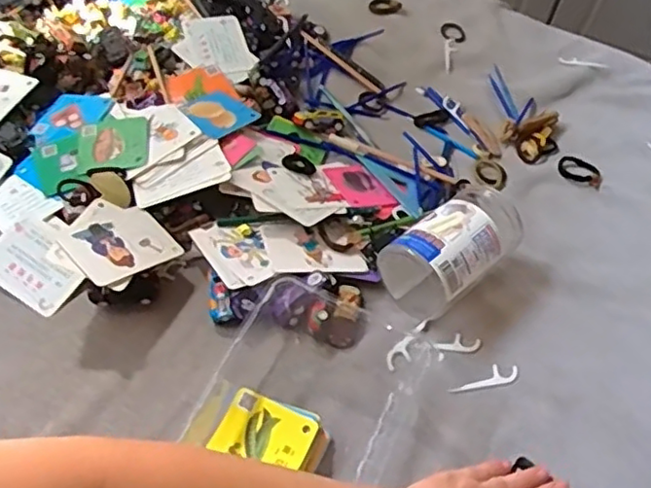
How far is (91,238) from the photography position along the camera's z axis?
58.6cm

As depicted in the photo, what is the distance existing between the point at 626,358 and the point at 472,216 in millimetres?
212

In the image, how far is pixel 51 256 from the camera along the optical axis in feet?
1.855

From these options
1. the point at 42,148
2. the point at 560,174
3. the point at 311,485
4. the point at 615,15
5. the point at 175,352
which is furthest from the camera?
the point at 615,15

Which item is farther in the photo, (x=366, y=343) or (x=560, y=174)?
(x=560, y=174)

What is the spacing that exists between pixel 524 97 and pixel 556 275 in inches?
11.67

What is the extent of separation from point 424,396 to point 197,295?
240 millimetres

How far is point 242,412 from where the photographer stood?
53.2 cm

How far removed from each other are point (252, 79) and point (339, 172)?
16.9 centimetres

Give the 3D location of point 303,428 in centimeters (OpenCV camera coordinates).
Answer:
(-1.8, 15.2, 52.0)

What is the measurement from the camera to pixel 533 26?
996 millimetres

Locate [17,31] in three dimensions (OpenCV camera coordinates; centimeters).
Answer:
(-39.2, -27.0, 80.1)

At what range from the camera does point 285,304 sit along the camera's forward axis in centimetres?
60.1

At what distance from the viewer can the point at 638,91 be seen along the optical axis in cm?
90.3

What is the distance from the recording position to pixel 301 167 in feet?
2.323

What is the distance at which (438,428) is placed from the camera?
557 millimetres

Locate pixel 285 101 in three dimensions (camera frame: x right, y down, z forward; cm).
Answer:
(-5.0, -18.0, 79.7)

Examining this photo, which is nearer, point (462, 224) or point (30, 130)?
point (462, 224)

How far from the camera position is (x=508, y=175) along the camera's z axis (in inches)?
30.51

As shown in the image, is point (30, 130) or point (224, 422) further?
point (30, 130)

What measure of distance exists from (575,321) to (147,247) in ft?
1.427

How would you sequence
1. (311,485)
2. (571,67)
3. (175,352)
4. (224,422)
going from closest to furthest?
(311,485)
(224,422)
(175,352)
(571,67)

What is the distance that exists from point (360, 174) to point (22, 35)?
466 mm
